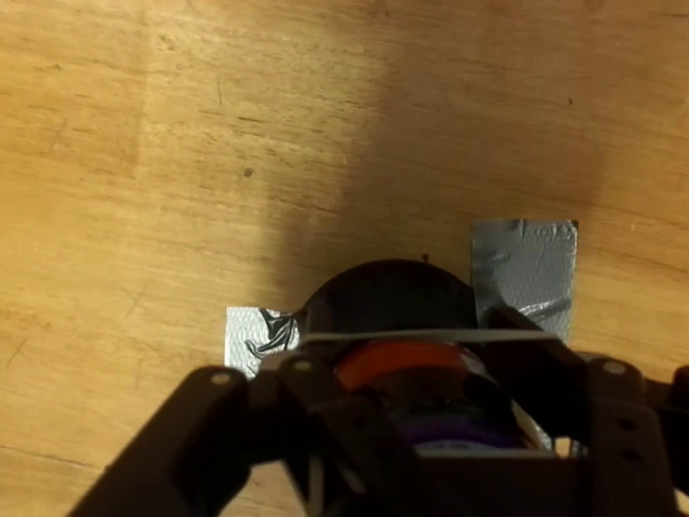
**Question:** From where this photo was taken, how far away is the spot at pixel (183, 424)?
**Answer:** approximately 9.9 centimetres

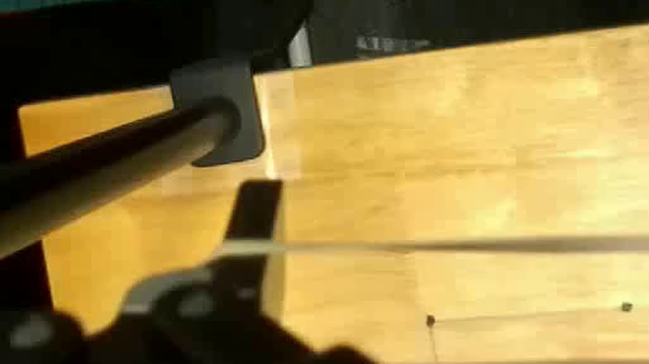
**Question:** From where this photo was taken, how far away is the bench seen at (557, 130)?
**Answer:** approximately 45.6 centimetres

